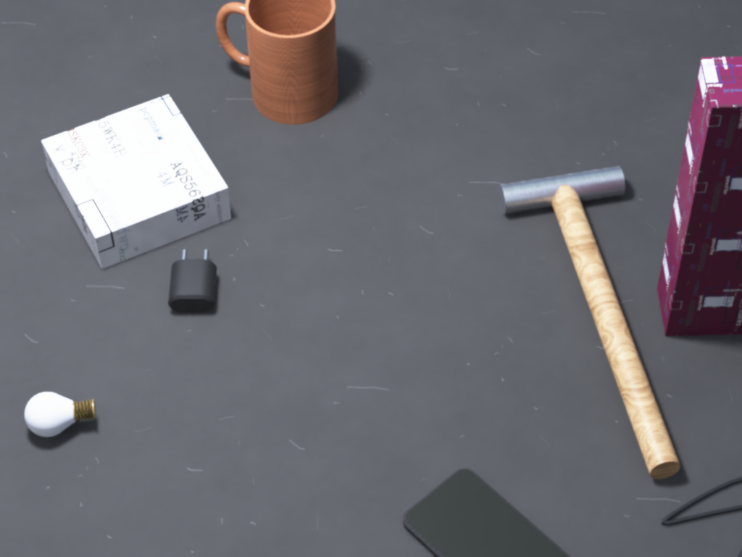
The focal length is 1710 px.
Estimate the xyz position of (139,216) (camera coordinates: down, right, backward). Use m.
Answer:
(-0.054, -0.200, -1.481)

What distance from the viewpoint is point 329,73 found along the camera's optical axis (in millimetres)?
1584

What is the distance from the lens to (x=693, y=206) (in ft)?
4.328

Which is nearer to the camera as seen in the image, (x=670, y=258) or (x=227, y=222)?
(x=670, y=258)

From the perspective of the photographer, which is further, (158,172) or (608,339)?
(158,172)

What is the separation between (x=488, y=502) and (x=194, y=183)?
0.394 metres

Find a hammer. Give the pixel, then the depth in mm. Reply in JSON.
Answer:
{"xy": [601, 296], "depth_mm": 1444}

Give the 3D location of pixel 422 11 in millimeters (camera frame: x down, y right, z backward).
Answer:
(-266, 52, -1708)

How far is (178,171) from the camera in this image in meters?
1.514

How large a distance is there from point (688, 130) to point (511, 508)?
0.323m

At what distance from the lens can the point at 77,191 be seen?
1501 millimetres

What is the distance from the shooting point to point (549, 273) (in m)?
1.492

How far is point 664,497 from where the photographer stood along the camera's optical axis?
4.422ft

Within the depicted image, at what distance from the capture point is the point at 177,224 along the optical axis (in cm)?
150.5

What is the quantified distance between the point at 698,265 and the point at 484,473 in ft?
0.787

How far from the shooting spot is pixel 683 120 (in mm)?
1608

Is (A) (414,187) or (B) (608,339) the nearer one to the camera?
(B) (608,339)

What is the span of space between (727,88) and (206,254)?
0.486 meters

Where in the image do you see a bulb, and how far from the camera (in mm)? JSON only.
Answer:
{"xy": [56, 413], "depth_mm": 1366}
